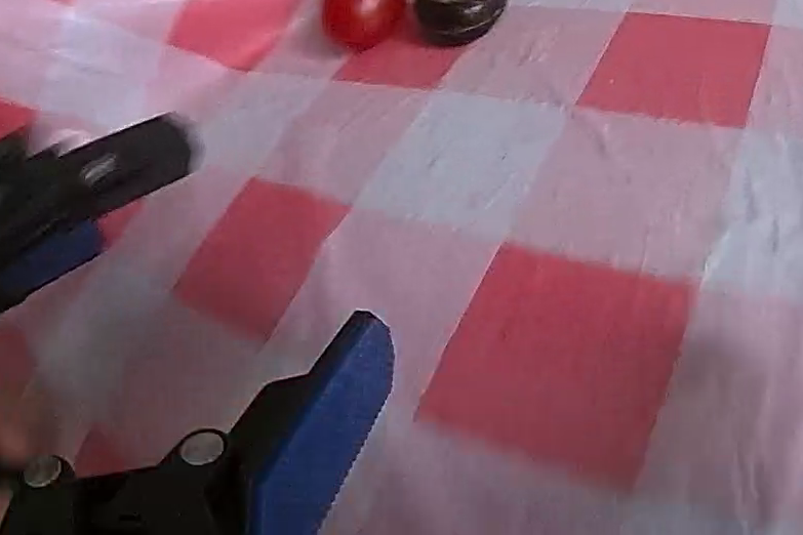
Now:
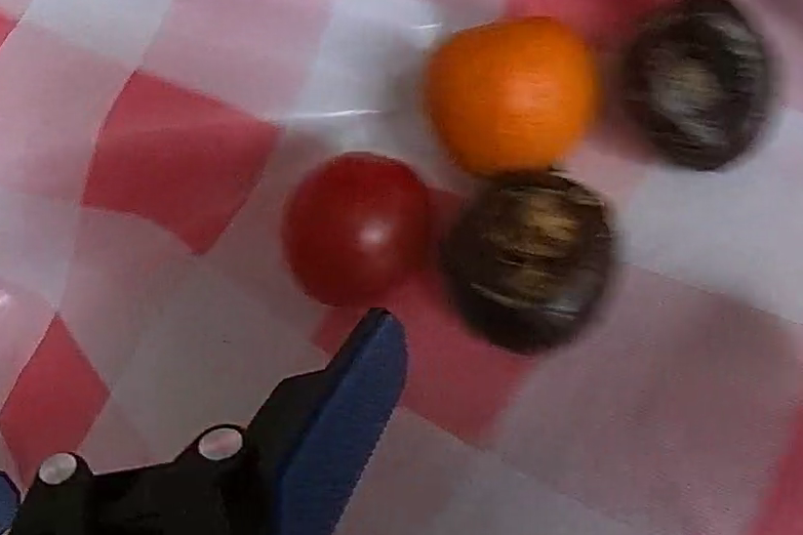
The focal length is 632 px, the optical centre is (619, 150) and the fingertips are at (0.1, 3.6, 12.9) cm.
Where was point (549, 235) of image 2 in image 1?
out of view
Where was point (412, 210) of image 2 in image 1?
out of view
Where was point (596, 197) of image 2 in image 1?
out of view
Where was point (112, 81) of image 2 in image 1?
out of view
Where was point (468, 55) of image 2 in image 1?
out of view
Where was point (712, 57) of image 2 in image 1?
out of view
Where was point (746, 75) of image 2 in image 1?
out of view
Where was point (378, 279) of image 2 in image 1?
[376, 24]
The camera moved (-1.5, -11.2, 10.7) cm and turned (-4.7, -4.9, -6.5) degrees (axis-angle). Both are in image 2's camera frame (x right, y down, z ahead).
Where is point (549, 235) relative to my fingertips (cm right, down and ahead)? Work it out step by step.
In image 1: out of view, so can't triangulate
Estimated depth ≈ 13.1 cm
Right of the camera = (x − centre x) × depth ÷ focal length = (549 − 619) × 13.1 ÷ 632 = -1.5 cm
Down from the camera = (y − centre y) × depth ÷ focal length = (235 − 150) × 13.1 ÷ 632 = 1.8 cm
From the fingertips = (right, down, depth) − fingertips = (-1.5, 1.8, 13.1) − (0.1, 3.6, 12.9) = (-1.6, -1.8, 0.2) cm
Between the fingers? maybe
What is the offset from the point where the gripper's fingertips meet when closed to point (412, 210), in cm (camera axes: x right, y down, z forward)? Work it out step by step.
In image 1: out of view, so can't triangulate
Estimated depth ≈ 13.9 cm
Right of the camera ≈ -4.8 cm
Down from the camera ≈ 1.4 cm
From the fingertips = (right, down, depth) − fingertips = (-4.8, 1.4, 13.9) − (0.1, 3.6, 12.9) = (-4.9, -2.2, 1.0) cm
Between the fingers? no
